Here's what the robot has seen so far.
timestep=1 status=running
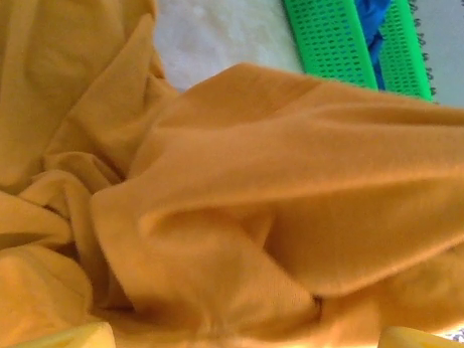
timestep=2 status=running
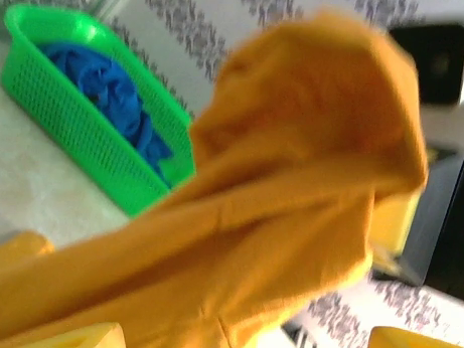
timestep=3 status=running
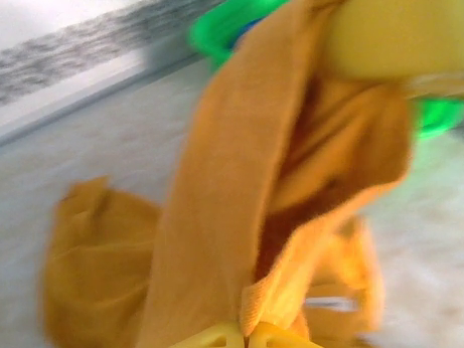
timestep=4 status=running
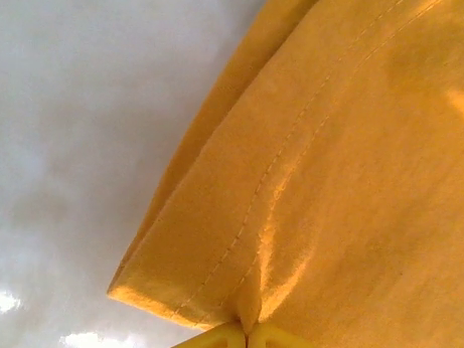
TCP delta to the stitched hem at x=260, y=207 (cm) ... 0.4 to the right; 2.1 up; 3.0 forward
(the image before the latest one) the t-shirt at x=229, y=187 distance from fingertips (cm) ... 3.9
